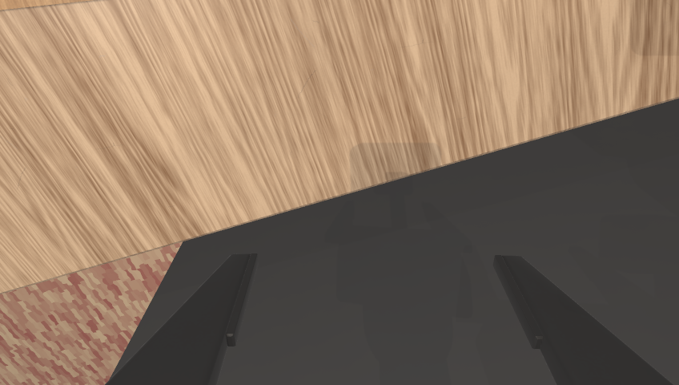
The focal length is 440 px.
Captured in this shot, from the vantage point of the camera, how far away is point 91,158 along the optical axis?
0.223 meters

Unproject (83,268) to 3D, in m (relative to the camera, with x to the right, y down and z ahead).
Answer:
(-0.150, 0.044, 0.257)

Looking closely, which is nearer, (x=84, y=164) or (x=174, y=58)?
(x=174, y=58)

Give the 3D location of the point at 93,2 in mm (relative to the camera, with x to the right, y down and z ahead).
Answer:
(-106, -82, 188)

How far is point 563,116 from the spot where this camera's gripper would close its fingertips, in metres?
0.137

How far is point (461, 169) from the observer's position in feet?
2.129

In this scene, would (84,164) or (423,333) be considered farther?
(423,333)

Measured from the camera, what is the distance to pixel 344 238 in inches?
23.32

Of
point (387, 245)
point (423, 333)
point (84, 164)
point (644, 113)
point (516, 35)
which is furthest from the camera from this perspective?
point (644, 113)

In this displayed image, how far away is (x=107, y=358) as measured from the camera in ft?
3.935

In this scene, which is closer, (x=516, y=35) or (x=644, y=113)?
(x=516, y=35)

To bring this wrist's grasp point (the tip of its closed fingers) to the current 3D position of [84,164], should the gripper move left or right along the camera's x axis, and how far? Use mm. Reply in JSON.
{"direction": "left", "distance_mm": 142}

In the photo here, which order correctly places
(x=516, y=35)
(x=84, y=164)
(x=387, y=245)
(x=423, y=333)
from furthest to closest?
1. (x=387, y=245)
2. (x=423, y=333)
3. (x=84, y=164)
4. (x=516, y=35)

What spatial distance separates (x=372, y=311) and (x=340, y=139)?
0.938 feet

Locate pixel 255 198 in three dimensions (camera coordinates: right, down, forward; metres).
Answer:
(-0.045, 0.003, 0.235)

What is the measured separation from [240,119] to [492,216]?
39.9cm

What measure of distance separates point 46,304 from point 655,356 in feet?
4.117

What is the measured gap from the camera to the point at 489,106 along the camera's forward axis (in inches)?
8.32

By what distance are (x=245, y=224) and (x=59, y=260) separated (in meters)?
0.465

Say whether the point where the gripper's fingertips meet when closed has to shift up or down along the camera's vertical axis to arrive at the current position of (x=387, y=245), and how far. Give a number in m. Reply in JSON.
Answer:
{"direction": "down", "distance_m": 0.046}

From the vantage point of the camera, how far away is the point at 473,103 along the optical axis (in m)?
0.211

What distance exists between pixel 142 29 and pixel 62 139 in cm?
7.3

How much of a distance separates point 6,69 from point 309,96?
140 millimetres

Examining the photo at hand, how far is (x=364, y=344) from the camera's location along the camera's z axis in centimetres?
42.5

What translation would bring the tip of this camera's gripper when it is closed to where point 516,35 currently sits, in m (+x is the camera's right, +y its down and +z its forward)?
(0.068, -0.091, 0.059)

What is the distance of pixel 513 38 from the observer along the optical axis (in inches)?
7.72

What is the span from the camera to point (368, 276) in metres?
0.510
